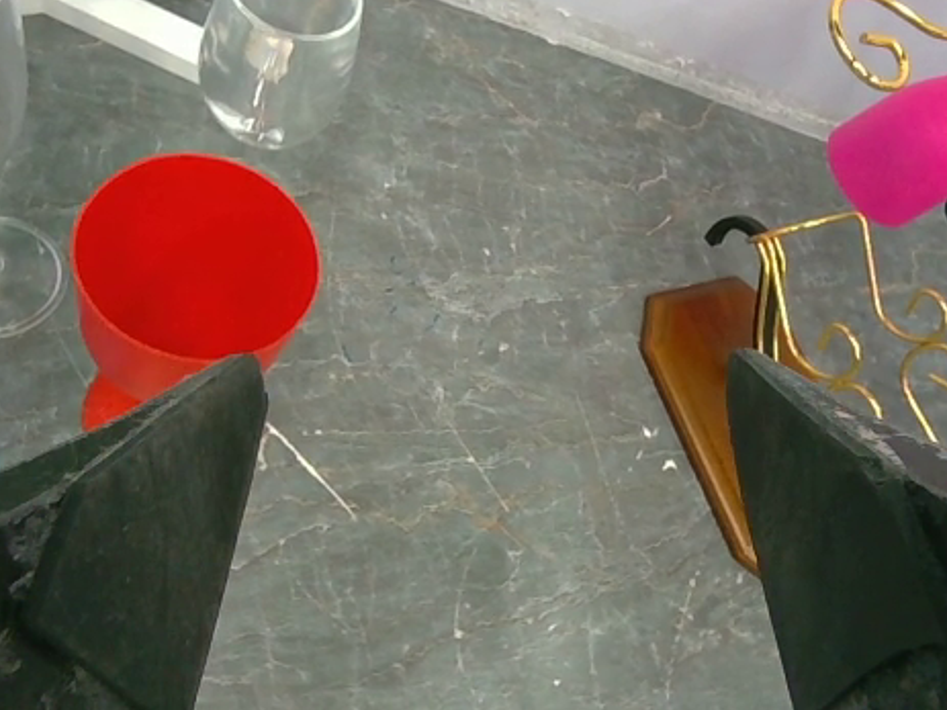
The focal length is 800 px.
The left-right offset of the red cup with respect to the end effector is 12.7 centimetres to the left.
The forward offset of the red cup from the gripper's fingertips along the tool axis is 14.0 centimetres.
